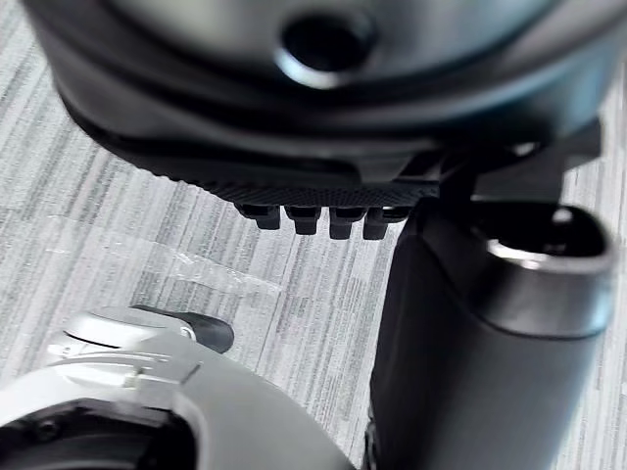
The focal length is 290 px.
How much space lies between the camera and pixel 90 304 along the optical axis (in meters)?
0.50

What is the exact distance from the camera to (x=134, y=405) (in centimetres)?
10.0

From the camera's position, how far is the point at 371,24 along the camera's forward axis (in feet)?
0.12

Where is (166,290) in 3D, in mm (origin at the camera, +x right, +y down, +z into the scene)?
(-294, 74, 539)

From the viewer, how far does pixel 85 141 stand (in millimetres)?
513

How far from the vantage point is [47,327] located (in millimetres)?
487

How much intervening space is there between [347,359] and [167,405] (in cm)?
59.7

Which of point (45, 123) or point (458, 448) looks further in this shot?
point (45, 123)

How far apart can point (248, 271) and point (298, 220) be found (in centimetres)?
46.4

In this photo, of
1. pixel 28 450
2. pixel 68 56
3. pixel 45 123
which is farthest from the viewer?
pixel 45 123

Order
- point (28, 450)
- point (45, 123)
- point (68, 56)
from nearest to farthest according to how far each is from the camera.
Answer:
point (68, 56)
point (28, 450)
point (45, 123)

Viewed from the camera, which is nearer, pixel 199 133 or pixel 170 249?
pixel 199 133

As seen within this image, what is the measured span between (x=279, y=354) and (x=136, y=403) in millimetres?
530

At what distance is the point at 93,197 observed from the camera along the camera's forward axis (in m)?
0.51

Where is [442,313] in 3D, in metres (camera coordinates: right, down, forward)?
(0.018, 0.010, 0.045)

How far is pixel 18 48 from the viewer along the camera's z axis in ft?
1.60

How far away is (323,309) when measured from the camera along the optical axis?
636mm

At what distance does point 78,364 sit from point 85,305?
1.647ft

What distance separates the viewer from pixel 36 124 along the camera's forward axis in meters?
0.49

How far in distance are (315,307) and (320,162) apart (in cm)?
59.4

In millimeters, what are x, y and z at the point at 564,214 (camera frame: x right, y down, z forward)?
(36, -5, 44)

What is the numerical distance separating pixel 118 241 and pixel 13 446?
0.51m

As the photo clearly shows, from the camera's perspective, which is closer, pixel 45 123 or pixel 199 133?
pixel 199 133
